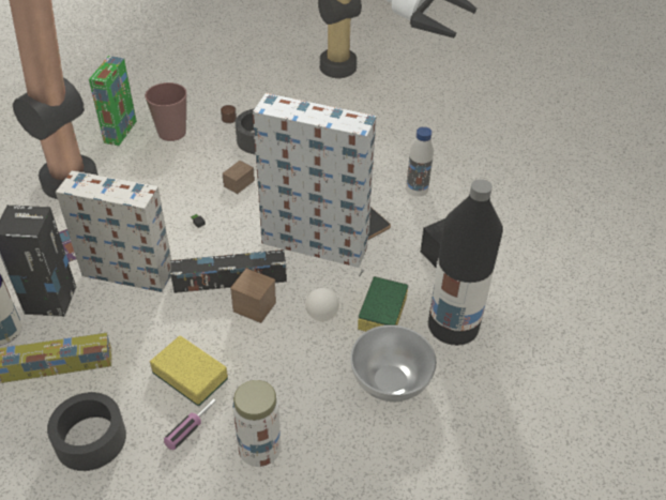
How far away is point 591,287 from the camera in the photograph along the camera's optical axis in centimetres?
138.5

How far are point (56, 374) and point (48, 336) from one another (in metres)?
0.084

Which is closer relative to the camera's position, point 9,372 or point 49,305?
point 9,372

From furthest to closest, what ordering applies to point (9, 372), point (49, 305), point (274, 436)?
point (49, 305) → point (9, 372) → point (274, 436)

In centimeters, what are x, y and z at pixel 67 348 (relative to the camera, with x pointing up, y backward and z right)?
(-15.5, -121.6, -41.6)

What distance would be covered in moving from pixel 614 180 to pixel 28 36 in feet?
3.764

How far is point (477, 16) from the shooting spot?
2067 mm

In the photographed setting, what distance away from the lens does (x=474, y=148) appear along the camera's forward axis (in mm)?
1664

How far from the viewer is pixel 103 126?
161.8 centimetres

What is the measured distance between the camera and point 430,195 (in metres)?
1.553

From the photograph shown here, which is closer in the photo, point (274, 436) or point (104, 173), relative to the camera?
point (274, 436)

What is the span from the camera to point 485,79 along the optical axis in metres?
1.853

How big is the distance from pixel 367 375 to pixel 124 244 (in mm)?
456

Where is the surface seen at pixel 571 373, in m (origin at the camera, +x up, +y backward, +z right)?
(-0.199, -1.252, 0.386)

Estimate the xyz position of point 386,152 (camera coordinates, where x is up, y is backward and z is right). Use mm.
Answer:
(208, -1648, 113)

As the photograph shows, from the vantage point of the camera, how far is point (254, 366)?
4.101 feet

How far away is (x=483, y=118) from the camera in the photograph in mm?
1742

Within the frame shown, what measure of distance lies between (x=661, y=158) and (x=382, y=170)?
599mm

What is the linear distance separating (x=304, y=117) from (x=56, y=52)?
1.505ft

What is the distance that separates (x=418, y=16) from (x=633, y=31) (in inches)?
35.96

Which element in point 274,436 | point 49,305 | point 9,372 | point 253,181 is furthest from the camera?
point 253,181

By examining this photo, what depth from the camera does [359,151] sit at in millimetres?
1222
